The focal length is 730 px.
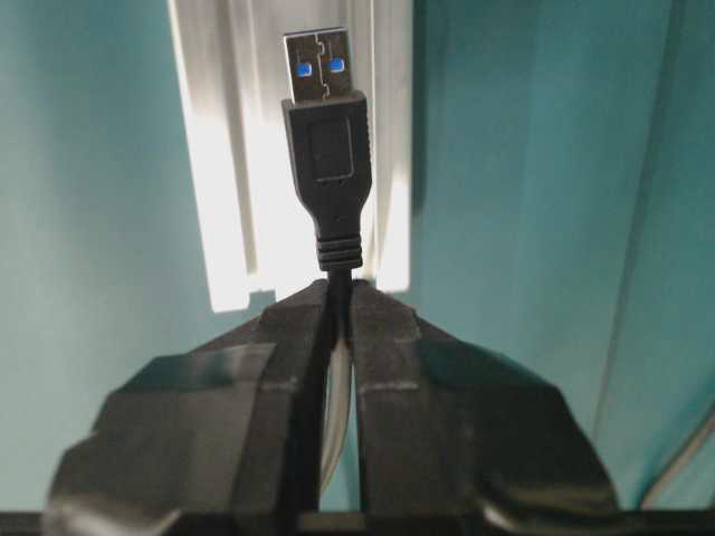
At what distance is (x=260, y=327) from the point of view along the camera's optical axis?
0.383 ft

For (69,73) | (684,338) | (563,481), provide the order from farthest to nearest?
(684,338)
(69,73)
(563,481)

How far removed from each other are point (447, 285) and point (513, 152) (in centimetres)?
5.1

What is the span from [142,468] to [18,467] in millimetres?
225

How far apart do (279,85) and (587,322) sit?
0.149 m

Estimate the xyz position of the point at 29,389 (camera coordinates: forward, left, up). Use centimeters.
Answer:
(25.4, 11.3, -3.9)

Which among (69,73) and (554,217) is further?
(554,217)

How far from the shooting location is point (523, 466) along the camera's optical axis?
7.7 centimetres

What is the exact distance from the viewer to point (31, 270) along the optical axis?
0.758 feet

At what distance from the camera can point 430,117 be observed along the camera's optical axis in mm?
224

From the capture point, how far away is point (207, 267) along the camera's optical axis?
0.720 feet

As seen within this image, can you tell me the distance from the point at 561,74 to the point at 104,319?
16.8 cm

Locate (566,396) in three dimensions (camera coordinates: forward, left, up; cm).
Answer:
(29.0, -8.5, -4.7)

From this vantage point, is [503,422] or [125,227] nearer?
[503,422]

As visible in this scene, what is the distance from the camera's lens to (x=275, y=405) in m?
0.085

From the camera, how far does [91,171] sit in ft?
0.713

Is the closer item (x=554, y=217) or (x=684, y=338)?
(x=554, y=217)

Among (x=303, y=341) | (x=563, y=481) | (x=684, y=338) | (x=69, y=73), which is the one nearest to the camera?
(x=563, y=481)

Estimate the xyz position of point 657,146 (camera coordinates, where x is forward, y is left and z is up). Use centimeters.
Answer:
(24.1, -10.1, 4.4)

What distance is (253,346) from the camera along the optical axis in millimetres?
106

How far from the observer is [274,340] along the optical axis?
110 millimetres

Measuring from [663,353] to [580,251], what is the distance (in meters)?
0.064

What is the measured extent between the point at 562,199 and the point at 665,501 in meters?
0.172
